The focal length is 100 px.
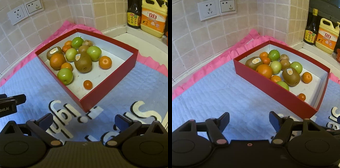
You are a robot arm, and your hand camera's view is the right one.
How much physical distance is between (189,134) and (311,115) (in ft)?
0.81

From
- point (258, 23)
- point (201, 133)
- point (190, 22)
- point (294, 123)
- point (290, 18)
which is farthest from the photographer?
point (258, 23)

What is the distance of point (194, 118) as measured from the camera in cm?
23.1

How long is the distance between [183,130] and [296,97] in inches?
8.79

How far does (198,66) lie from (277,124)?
40.7 cm

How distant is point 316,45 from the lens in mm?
532

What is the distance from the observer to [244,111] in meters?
0.26

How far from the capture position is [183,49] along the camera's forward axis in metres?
0.28

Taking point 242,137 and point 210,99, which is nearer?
point 242,137

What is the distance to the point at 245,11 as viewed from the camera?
1.258 feet

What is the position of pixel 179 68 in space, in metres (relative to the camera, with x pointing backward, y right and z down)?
(-0.305, -0.318, -0.070)

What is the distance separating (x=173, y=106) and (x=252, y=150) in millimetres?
363

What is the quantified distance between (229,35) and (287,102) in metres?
0.39

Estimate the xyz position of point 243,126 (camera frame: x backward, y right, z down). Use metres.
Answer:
(-0.228, -0.032, 0.107)

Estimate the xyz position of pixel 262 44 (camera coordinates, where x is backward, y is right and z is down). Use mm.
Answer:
(-397, 28, -173)

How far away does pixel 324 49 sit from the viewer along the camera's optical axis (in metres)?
0.50

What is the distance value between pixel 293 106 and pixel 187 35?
1.431 feet

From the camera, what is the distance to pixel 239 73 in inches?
13.54

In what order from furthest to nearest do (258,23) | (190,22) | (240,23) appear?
(258,23) → (240,23) → (190,22)

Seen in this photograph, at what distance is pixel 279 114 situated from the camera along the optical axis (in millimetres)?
248

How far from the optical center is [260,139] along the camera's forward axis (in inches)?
8.08

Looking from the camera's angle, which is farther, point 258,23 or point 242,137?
point 258,23

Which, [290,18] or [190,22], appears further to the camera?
[290,18]
